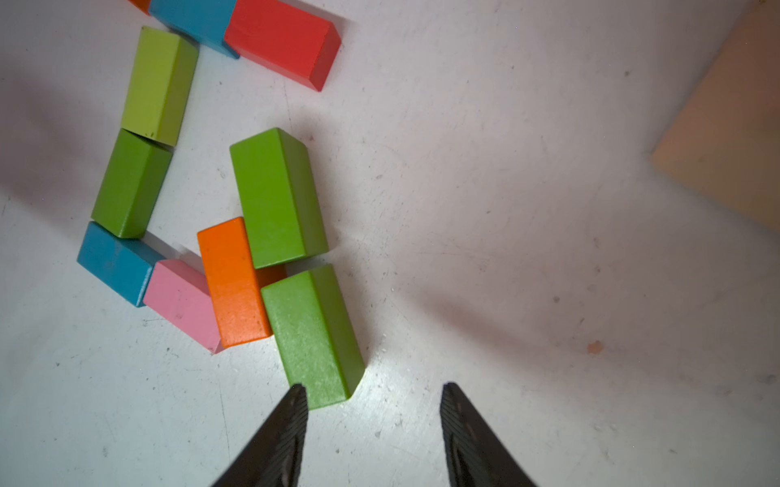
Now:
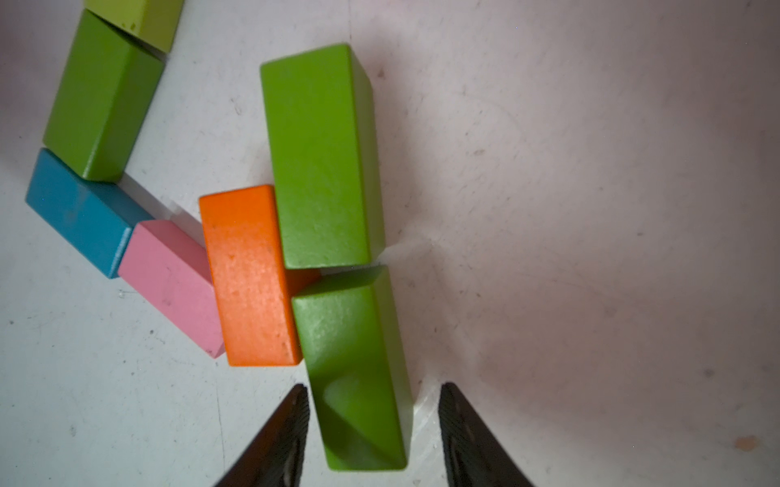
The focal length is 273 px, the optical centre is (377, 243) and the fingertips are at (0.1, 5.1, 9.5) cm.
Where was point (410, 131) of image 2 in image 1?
[334, 171]
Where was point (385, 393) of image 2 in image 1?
[328, 346]
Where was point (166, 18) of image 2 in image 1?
[173, 125]
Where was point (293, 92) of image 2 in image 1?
[250, 160]
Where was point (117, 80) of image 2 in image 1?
[142, 168]
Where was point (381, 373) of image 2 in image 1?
[323, 330]
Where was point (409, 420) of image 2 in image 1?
[357, 372]
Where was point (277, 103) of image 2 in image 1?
[240, 167]
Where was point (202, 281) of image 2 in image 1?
[202, 295]
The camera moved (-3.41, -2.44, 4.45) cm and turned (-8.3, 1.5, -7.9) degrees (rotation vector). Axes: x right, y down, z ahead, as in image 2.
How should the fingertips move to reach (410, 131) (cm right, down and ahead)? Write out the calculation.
In image 1: (334, 171)
Lens distortion: small
Corrected for the turn = (334, 171) rotated by (8.3, -1.5, 7.9) degrees = (338, 120)
Disparity in x = 338 − 410 = -72 px
Pixels from centre = 338 − 377 = -39 px
Depth = (focal length × move right − pixels from centre × move ahead) ÷ disparity = (273 × (-3.41) − (-39) × 4.45) ÷ (-72) = (-930.93 − (-173.55)) ÷ (-72) = -757.38 ÷ (-72) = 10.5 cm
Right of the camera ≈ 1.3 cm
Down from the camera ≈ -4.0 cm
From the fingertips = (right, down, depth) − fingertips = (1.3, -4.0, 10.5) − (0.1, 5.1, 9.5) = (1.2, -9.1, 1.0) cm
Is that point where the fingertips would close? no
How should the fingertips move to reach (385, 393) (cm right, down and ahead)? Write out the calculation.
In image 1: (328, 346)
Lens distortion: small
Corrected for the turn = (328, 346) rotated by (8.3, -1.5, 7.9) degrees = (312, 296)
Disparity in y = 296 − 393 = -97 px
Pixels from centre = 296 − 243 = 53 px
Depth = (focal length × move down − pixels from centre × move ahead) ÷ disparity = (273 × (-2.44) − 53 × 4.45) ÷ (-97) = (-666.12 − 235.85) ÷ (-97) = -901.97 ÷ (-97) = 9.3 cm
Right of the camera ≈ 0.3 cm
Down from the camera ≈ 4.8 cm
From the fingertips = (right, down, depth) − fingertips = (0.3, 4.8, 9.3) − (0.1, 5.1, 9.5) = (0.2, -0.3, -0.2) cm
Is that point where the fingertips would close? yes
